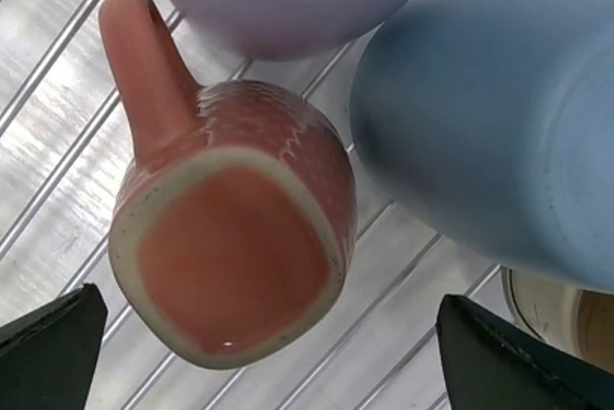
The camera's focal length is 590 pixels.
**If the mug at pixel (232, 231) were turned to face the light blue cup at pixel (574, 121), would it be facing to the left or right in the photo?**
right

**In image pixel coordinates, with x growing rightward, does the light blue cup at pixel (574, 121) have a larger x value than the mug at pixel (232, 231)?**
yes

**If the photo is trimmed a little at a time from the top, which of the mug at pixel (232, 231) or the light blue cup at pixel (574, 121) gets cut off first?**
the light blue cup

